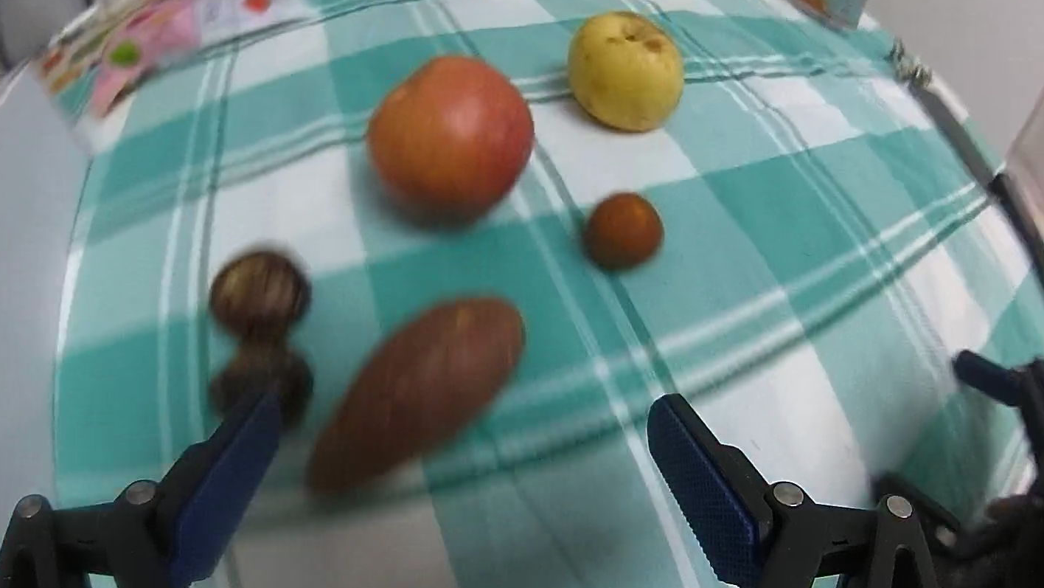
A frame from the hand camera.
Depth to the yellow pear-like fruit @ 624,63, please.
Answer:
~196 millimeters
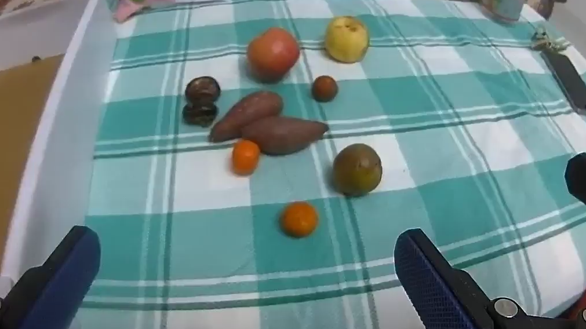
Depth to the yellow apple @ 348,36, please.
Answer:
~456 millimeters
